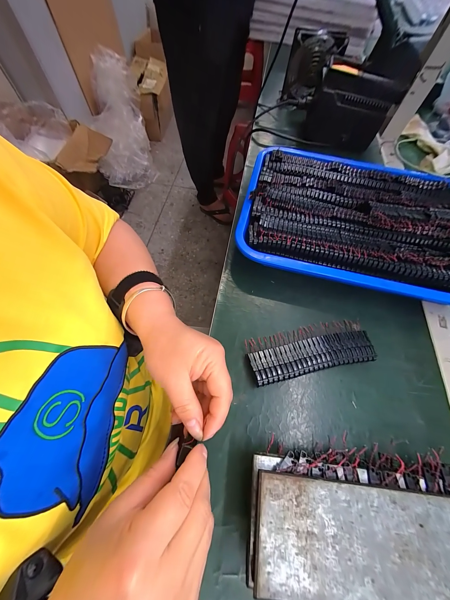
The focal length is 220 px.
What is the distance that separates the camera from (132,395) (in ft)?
0.909

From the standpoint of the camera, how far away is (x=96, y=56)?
164.7 cm

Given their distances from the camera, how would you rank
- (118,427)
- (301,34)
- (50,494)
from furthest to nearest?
(301,34) → (118,427) → (50,494)

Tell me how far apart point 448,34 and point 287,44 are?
74.3 cm

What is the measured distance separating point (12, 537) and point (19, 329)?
5.55 inches

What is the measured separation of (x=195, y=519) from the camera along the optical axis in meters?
0.141

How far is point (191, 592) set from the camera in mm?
130

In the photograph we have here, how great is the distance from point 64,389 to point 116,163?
67.14 inches

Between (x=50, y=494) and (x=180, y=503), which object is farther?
(x=50, y=494)

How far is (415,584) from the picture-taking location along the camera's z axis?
0.509ft

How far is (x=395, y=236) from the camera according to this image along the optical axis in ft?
0.982

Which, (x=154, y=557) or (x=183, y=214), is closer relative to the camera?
(x=154, y=557)

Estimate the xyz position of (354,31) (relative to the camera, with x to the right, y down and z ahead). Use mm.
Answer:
(445, -922, 738)

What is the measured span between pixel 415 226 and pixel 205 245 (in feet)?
3.602

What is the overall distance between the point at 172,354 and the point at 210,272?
1.066m

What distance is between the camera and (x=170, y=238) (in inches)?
53.80

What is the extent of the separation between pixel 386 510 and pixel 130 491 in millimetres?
201

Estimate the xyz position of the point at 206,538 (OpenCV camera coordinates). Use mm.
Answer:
(-13, 164, 148)

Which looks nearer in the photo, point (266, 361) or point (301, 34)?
point (266, 361)

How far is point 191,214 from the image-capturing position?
1.439 meters

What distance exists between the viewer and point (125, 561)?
0.115m

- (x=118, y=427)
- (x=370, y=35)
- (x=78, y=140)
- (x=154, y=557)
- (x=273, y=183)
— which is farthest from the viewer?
(x=78, y=140)

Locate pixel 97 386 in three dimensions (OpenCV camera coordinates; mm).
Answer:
(-123, 83, 208)
